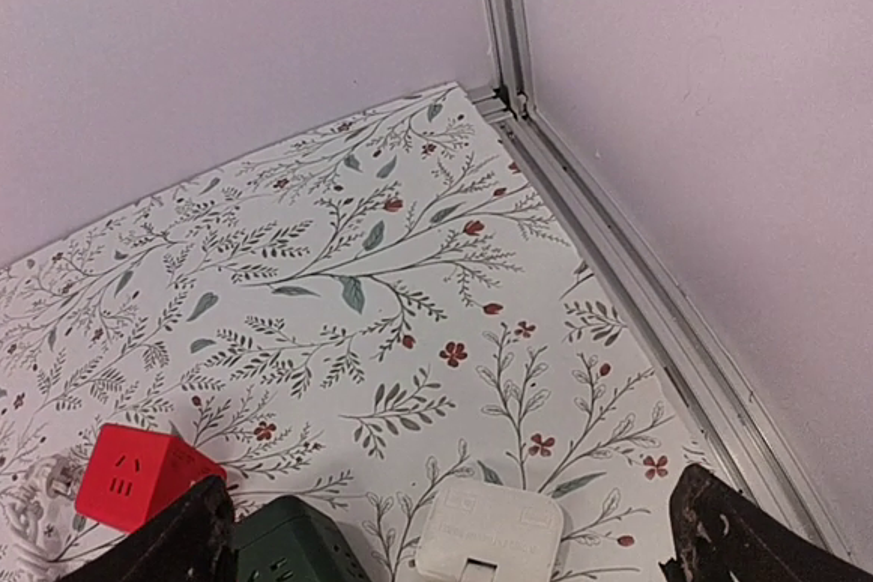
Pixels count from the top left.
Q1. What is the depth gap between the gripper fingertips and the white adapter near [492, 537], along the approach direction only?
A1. 7.3 cm

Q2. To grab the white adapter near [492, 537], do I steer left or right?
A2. Right

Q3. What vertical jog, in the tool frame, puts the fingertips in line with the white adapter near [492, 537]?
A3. 12.7 cm down

